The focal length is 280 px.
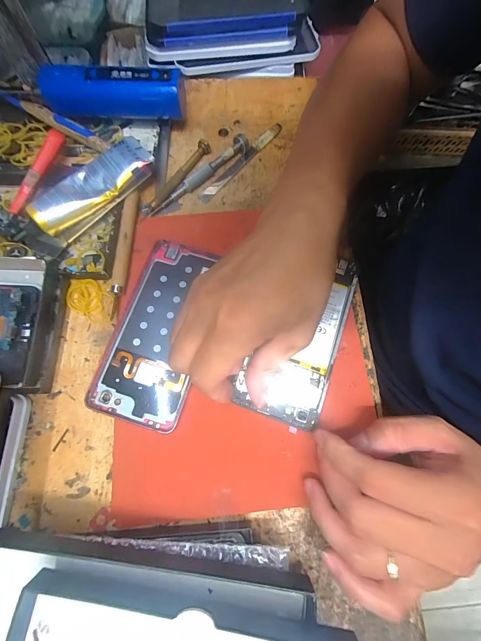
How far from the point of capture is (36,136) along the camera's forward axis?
28.4 centimetres

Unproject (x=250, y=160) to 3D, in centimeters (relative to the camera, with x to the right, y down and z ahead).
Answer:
(1.1, -16.9, 29.6)

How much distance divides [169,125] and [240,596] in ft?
1.294

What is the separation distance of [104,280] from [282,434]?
7.97 inches

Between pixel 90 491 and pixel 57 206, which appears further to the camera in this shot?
pixel 57 206

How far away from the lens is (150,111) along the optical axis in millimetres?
275

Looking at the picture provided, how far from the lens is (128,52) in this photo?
0.461m

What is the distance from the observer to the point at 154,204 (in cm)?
27.0

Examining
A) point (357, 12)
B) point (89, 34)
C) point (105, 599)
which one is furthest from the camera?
point (89, 34)

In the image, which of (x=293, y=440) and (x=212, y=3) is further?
(x=212, y=3)

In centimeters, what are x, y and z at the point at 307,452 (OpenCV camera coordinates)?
(5.1, 10.0, 21.3)

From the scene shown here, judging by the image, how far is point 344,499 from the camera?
17.1 cm

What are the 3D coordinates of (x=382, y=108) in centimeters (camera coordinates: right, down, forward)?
(12.0, -17.9, 23.7)

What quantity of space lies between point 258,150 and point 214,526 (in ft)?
1.132

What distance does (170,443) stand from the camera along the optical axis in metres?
0.210

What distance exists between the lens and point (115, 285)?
236 mm

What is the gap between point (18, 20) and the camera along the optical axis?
252 mm

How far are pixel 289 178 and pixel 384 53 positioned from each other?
0.142 meters

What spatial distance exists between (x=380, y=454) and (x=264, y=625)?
0.113 m

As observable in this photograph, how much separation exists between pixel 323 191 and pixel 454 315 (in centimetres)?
18.0

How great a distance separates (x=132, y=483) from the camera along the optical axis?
20.5cm

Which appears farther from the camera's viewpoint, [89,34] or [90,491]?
[89,34]

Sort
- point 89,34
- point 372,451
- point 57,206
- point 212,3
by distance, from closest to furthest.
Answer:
1. point 372,451
2. point 57,206
3. point 212,3
4. point 89,34
